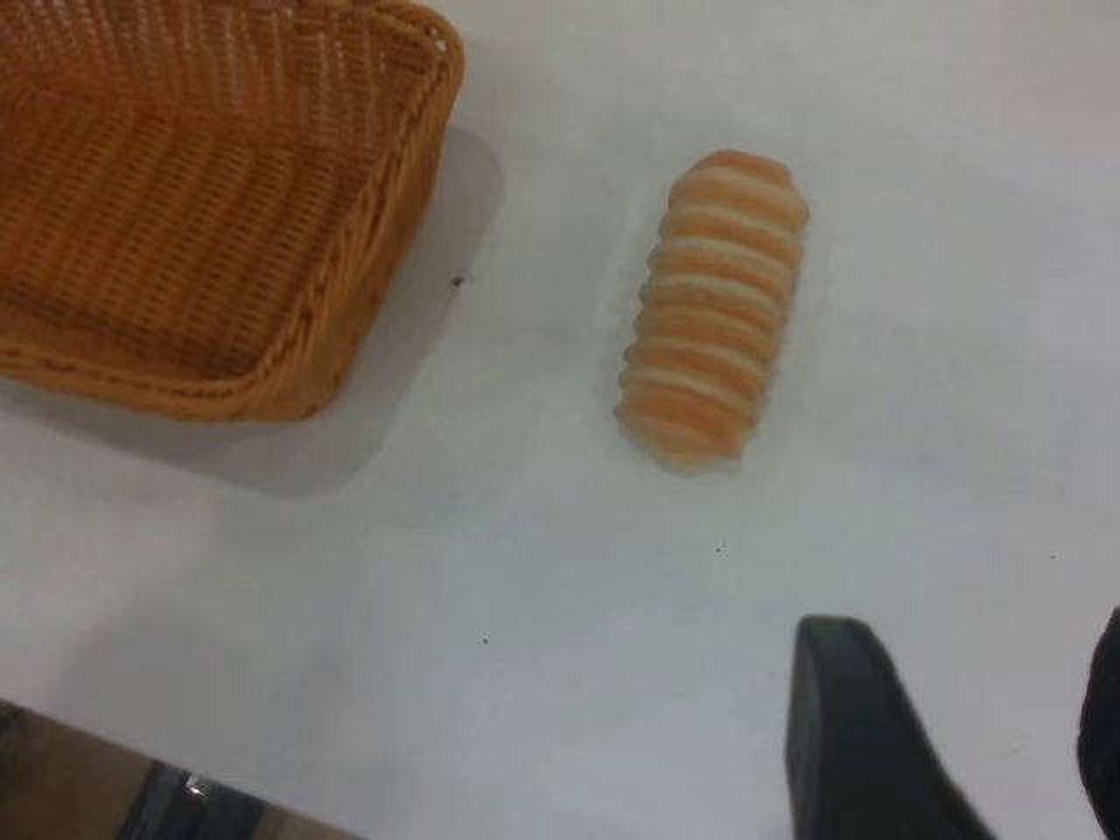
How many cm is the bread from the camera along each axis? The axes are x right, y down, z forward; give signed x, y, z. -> (7.0, -5.7, 44.4)
